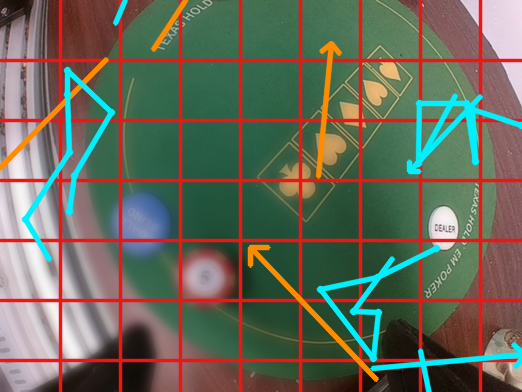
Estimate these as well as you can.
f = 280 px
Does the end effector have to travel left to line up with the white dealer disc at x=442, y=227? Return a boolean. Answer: false
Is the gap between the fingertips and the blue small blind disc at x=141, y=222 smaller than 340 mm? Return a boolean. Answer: true
